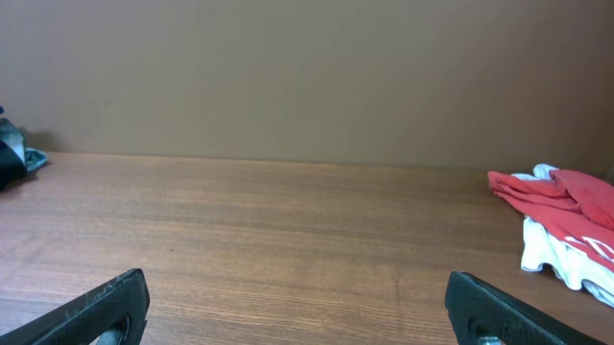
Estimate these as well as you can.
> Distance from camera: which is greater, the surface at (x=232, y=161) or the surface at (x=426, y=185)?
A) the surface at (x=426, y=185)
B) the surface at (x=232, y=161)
B
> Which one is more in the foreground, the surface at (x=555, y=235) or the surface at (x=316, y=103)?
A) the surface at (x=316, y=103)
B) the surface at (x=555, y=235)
B
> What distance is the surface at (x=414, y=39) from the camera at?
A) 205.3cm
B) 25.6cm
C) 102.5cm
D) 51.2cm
D
